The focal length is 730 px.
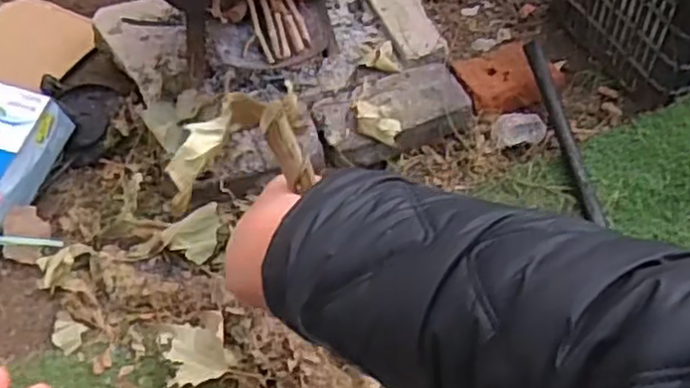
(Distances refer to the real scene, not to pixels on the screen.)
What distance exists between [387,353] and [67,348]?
754 millimetres

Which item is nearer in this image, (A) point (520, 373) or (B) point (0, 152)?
(A) point (520, 373)

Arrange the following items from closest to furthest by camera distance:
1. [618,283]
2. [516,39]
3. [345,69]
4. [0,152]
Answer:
[618,283] < [0,152] < [345,69] < [516,39]

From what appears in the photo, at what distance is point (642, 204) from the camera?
103.8 cm

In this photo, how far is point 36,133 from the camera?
3.524ft

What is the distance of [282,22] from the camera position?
971 millimetres

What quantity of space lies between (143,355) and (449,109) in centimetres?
56.3

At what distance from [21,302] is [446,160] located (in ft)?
2.134

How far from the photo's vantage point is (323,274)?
0.339 m

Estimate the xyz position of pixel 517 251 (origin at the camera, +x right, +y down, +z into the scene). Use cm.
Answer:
(6.8, 2.3, 28.9)

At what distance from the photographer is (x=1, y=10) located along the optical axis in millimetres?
1340

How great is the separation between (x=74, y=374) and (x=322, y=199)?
2.303 ft

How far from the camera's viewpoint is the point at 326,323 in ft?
1.110

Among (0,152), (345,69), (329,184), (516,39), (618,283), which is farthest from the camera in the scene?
(516,39)

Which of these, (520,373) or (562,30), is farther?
(562,30)

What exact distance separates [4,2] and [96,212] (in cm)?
56.6

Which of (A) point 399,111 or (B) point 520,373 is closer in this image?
(B) point 520,373

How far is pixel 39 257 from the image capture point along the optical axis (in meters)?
1.036

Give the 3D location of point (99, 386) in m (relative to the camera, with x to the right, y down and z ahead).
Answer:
(-0.313, 0.245, 0.936)

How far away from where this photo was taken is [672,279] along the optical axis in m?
0.253

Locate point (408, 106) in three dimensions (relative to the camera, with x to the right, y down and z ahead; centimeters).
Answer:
(9.6, -13.2, 111.7)

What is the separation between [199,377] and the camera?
901 millimetres

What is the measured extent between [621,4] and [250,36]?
59.8 centimetres
